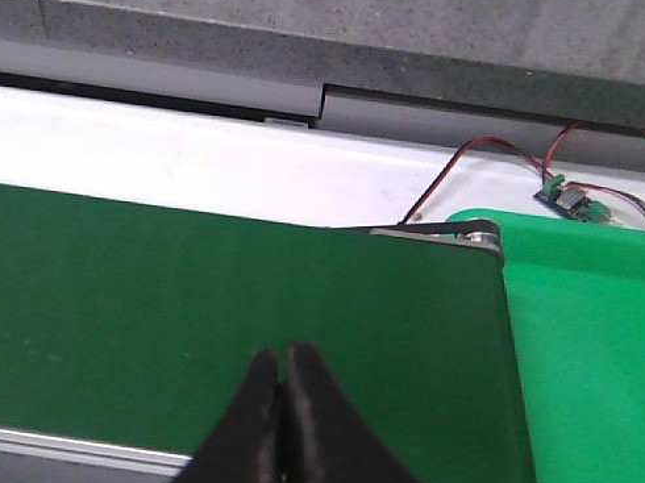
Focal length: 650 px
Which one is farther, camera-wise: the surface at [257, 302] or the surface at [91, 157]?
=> the surface at [91, 157]
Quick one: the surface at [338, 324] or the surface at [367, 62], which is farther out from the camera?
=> the surface at [367, 62]
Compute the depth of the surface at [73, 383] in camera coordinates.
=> 296 millimetres
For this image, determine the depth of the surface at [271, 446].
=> 82 millimetres
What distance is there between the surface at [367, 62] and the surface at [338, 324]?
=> 240 millimetres
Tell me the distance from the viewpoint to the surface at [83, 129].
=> 522 millimetres
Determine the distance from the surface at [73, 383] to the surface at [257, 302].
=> 99 millimetres
